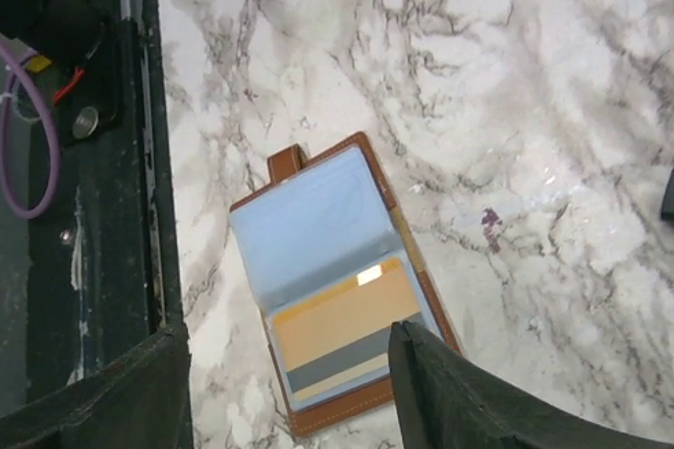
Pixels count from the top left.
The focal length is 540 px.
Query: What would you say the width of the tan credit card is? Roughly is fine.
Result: Roughly 6 centimeters
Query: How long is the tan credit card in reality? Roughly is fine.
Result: Roughly 9 centimeters
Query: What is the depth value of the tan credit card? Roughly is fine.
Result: Roughly 30 centimeters
